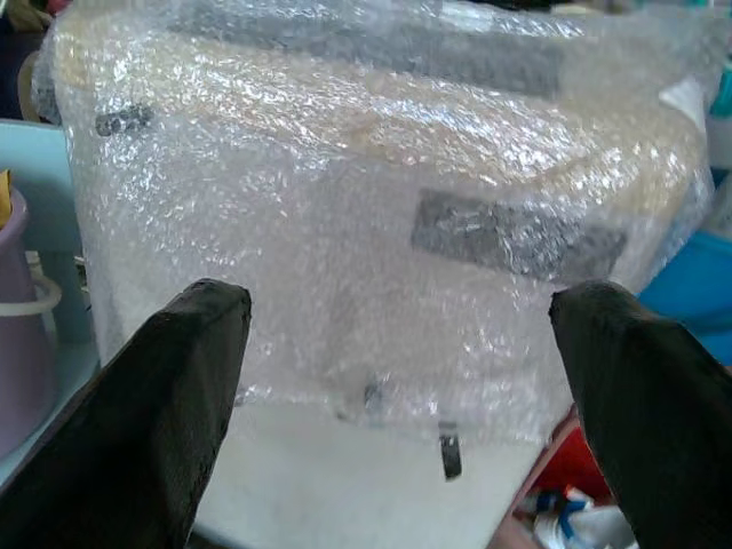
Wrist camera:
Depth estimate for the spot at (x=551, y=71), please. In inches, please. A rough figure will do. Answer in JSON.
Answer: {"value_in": 12}
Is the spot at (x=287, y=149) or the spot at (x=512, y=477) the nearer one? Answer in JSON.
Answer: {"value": "spot at (x=287, y=149)"}
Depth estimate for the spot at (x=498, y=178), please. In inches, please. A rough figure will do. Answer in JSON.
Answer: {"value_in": 11}
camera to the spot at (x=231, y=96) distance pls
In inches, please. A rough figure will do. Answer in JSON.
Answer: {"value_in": 13}
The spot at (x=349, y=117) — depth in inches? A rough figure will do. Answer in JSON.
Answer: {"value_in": 12}
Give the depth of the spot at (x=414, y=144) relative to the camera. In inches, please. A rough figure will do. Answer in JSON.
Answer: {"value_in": 12}
